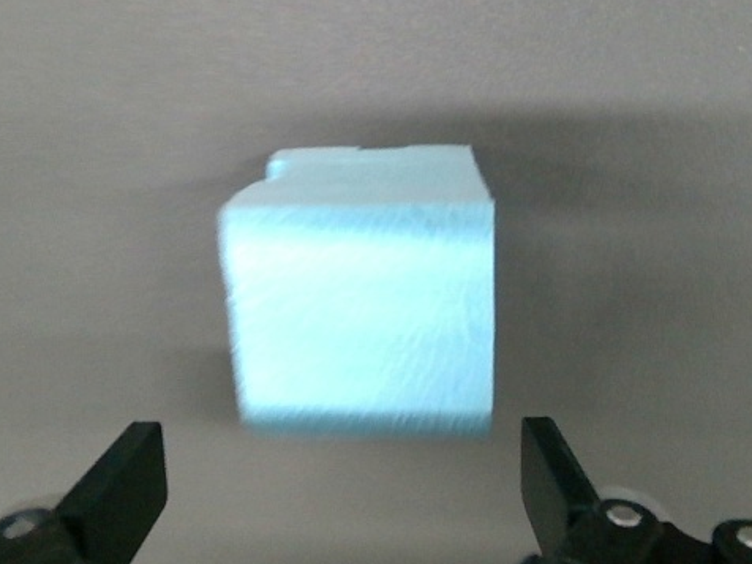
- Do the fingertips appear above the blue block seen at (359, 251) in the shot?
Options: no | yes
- no
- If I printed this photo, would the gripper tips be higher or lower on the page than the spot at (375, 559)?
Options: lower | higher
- higher
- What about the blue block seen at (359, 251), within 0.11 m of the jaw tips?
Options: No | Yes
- Yes
